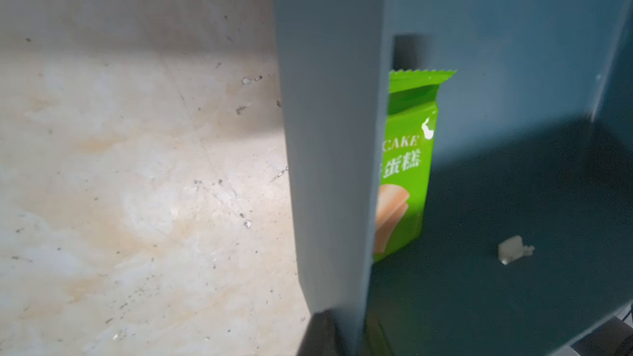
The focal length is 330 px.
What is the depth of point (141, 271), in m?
0.175
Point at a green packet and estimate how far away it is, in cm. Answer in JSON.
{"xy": [415, 85], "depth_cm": 9.9}
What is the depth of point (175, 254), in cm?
18.0
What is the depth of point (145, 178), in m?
0.161
